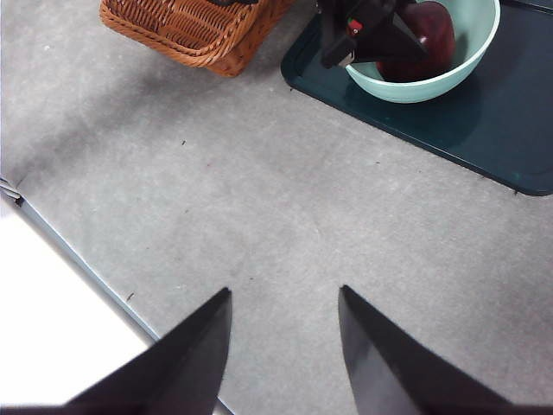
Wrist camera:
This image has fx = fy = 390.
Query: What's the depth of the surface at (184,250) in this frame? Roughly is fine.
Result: 35 centimeters.
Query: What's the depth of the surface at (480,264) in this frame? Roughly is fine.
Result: 28 centimeters.
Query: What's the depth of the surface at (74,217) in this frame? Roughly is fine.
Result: 41 centimeters.
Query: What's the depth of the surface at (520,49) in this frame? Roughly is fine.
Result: 32 centimeters.
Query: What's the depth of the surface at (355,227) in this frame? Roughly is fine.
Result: 31 centimeters.
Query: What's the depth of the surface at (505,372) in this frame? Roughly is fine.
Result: 25 centimeters.
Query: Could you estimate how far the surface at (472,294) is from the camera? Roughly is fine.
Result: 27 centimeters.
